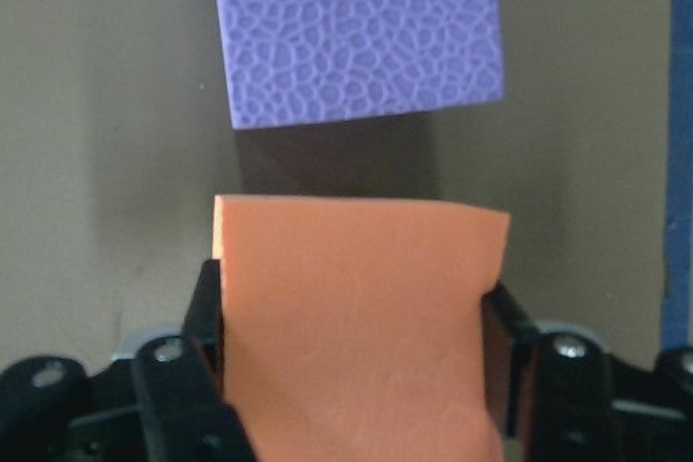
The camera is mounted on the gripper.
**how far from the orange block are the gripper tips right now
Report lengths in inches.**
1.1

